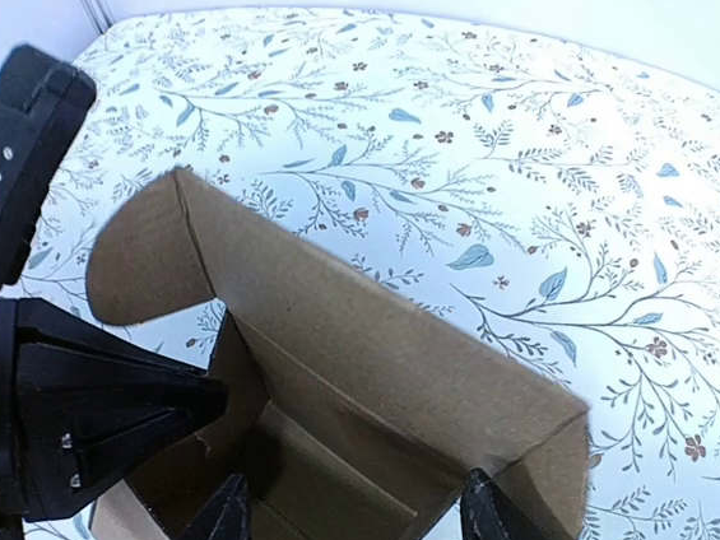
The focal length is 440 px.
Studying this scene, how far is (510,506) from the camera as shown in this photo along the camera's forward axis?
73mm

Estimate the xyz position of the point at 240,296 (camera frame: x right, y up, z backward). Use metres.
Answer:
(-0.035, -0.008, -0.125)

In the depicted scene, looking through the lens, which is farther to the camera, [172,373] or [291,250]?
[172,373]

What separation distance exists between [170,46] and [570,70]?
518mm

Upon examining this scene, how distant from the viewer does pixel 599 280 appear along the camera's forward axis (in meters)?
0.28

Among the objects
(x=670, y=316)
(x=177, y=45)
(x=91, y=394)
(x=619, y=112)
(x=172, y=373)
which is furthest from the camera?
(x=177, y=45)

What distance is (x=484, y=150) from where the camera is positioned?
0.35 metres

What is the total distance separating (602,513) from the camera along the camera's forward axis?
20.3 centimetres

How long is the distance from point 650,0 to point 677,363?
40.6 cm

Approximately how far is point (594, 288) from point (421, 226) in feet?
0.44

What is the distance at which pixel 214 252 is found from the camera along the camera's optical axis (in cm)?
11.4

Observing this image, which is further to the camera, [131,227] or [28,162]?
[131,227]

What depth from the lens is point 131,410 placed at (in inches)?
4.89

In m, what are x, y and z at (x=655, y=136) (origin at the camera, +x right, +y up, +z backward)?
(0.297, 0.133, -0.353)

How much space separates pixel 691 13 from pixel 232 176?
0.54 m

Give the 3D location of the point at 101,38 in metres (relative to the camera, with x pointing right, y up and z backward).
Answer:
(-0.443, 0.399, -0.582)

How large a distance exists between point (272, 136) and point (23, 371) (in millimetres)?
329

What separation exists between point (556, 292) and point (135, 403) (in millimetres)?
262

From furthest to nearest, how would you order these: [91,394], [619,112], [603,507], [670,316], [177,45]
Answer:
1. [177,45]
2. [619,112]
3. [670,316]
4. [603,507]
5. [91,394]

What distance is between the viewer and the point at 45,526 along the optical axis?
21.3 cm

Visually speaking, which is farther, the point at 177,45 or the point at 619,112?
the point at 177,45

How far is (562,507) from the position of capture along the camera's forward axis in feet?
0.24

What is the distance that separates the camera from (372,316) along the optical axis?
87mm
